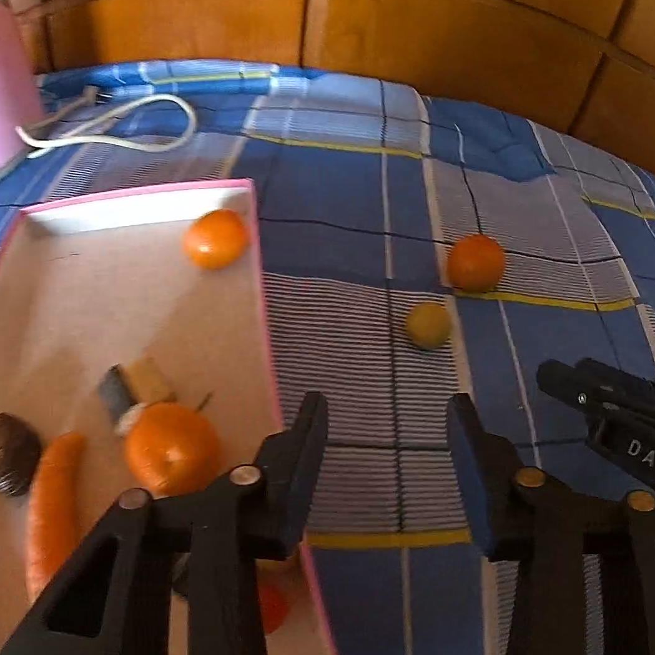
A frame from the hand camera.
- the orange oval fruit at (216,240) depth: 20.6 cm
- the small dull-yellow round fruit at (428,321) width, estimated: 2.5 cm
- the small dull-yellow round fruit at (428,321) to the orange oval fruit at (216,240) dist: 13.0 cm
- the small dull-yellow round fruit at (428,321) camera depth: 21.4 cm
